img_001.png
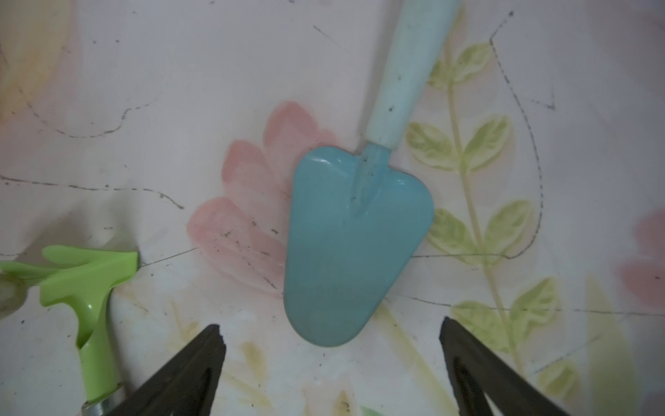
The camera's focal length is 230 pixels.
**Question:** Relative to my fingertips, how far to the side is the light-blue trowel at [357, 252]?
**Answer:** 1.4 cm to the right

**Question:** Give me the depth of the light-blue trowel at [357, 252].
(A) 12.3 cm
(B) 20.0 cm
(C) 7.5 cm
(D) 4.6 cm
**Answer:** (A)

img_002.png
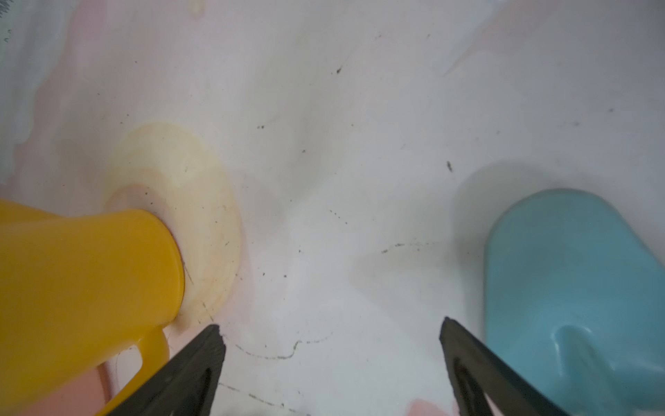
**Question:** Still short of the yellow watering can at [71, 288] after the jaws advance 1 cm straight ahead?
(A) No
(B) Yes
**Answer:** (B)

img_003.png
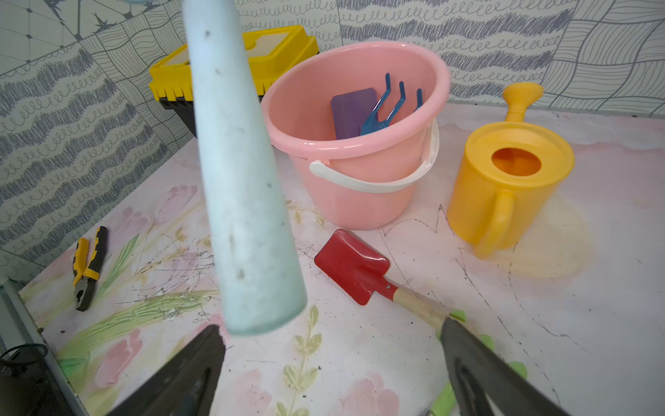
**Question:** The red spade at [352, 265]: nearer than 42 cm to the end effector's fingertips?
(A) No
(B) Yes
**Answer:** (B)

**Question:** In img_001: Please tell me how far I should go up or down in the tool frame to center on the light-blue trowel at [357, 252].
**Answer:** 1.1 cm up

